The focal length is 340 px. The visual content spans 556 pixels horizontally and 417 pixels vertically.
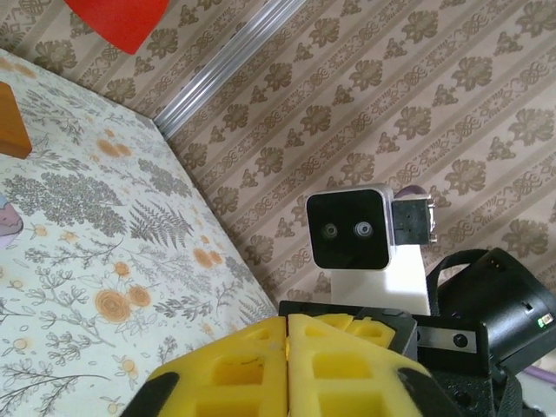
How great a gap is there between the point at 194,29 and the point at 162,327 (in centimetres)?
59.7

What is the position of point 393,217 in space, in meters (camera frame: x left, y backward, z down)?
(-0.056, -0.168, 0.004)

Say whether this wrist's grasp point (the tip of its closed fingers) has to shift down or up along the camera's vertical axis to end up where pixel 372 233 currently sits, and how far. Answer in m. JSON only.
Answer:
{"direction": "up", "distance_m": 0.022}

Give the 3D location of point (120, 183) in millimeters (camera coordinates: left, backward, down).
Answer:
(247, -517, -39)

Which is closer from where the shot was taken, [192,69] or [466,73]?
[466,73]

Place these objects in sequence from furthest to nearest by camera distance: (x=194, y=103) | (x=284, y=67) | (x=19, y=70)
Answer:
1. (x=194, y=103)
2. (x=284, y=67)
3. (x=19, y=70)

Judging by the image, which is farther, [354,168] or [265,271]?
[265,271]

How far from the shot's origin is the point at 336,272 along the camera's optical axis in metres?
0.19

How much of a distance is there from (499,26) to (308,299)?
0.63 m

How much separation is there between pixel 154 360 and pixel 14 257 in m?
0.16

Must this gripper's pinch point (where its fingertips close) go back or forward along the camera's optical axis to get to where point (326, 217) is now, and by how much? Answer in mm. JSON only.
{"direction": "forward", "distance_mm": 85}

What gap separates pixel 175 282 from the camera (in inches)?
18.19

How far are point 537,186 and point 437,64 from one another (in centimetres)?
28.8

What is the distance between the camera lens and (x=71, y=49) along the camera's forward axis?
0.59 metres

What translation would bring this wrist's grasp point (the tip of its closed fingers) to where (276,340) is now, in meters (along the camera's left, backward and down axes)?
(0.003, 0.017, -0.005)

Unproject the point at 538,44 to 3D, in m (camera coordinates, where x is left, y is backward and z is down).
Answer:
(-0.457, -0.596, -0.292)

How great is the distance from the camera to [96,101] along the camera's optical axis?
2.098ft

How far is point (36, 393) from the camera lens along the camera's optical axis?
0.24m

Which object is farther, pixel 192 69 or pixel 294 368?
pixel 192 69

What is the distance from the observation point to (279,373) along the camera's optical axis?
0.06m

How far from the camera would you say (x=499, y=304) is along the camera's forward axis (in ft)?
0.65

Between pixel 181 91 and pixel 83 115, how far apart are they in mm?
290

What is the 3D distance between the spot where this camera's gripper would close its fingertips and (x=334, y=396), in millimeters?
36

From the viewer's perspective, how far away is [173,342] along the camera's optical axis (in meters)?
0.39

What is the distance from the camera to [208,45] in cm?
74.8

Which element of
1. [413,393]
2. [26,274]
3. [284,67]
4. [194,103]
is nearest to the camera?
[413,393]

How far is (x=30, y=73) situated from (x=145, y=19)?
0.31 meters
